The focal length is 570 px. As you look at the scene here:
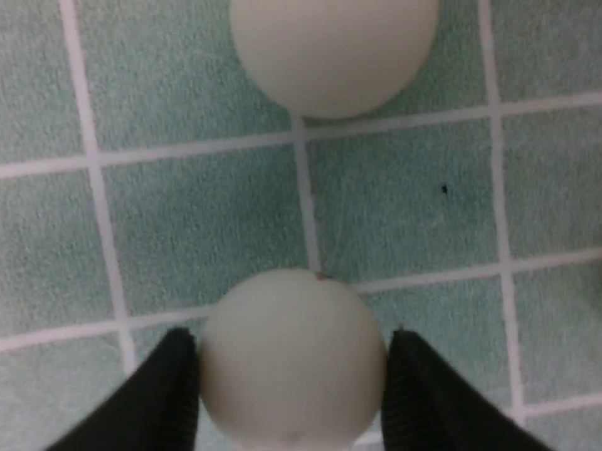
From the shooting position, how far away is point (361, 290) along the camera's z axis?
144mm

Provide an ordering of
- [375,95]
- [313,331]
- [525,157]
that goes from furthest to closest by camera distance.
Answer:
[525,157] > [375,95] > [313,331]

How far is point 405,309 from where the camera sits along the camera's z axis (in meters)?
0.146

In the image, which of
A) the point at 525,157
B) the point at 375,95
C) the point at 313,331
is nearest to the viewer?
the point at 313,331

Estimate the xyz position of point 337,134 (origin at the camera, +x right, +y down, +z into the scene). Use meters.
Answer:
(0.009, -0.022, 0.139)

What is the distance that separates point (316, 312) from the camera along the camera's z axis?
107mm

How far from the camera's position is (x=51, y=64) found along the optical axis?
12.9 cm

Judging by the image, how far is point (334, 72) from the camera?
0.121 metres

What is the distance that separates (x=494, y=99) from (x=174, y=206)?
0.084m

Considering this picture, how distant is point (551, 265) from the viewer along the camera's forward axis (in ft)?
0.492

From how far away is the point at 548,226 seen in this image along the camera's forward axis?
0.489ft

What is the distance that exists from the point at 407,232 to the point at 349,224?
0.59 inches

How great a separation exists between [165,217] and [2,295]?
0.042 m

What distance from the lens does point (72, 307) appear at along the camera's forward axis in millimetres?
134

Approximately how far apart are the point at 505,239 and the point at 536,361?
0.111 feet

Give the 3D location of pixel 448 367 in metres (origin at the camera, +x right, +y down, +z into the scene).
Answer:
(0.026, 0.025, 0.100)

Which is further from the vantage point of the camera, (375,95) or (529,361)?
(529,361)

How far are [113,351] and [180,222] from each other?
0.036 meters

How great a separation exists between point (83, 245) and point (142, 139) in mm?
29

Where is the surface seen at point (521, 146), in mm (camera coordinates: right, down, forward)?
(56, -20, 146)

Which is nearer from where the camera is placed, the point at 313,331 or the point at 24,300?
the point at 313,331

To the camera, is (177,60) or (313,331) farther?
(177,60)

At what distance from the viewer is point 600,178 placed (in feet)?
0.492
